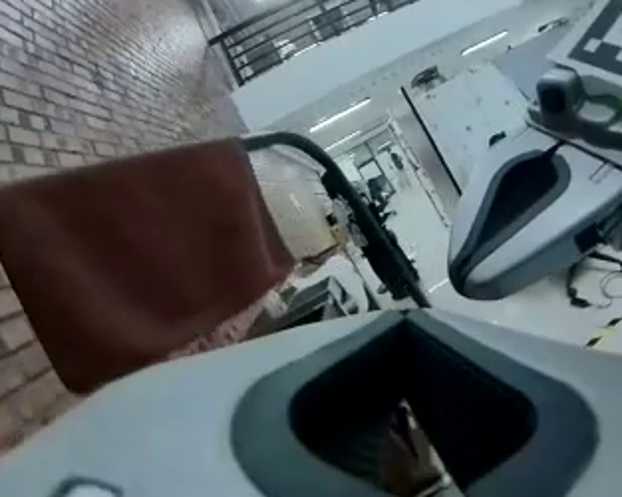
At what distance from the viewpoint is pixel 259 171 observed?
3.16m

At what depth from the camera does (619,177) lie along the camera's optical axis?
0.300 ft

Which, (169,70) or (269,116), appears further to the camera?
(269,116)

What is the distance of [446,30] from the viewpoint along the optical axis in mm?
2955

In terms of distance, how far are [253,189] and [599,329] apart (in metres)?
1.89

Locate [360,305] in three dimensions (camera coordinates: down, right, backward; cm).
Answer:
(27.4, 22.7, -145.8)

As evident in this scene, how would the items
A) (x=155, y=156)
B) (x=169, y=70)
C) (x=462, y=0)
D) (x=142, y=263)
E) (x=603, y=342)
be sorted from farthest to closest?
(x=462, y=0), (x=169, y=70), (x=603, y=342), (x=155, y=156), (x=142, y=263)

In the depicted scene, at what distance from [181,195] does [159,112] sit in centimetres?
162.9

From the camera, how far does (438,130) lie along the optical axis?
8.652ft

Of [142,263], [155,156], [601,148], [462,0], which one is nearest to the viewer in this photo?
[601,148]

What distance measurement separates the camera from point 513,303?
6.376ft

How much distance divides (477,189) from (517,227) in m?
0.04

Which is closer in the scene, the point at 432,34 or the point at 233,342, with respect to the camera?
the point at 233,342

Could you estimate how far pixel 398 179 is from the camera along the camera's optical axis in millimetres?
5850

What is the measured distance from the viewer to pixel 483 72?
2.41 m

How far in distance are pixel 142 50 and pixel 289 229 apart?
202.4 cm

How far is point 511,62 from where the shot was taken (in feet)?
7.66

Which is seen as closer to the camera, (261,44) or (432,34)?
(432,34)

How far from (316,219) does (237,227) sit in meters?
4.53

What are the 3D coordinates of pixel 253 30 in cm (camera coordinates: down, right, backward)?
(-286.0, -96.7, -352.3)

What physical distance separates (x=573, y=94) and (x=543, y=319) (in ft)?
6.82

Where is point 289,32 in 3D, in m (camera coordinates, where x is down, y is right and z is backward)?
(-2.832, -0.461, -3.472)

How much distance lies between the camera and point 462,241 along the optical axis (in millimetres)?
149
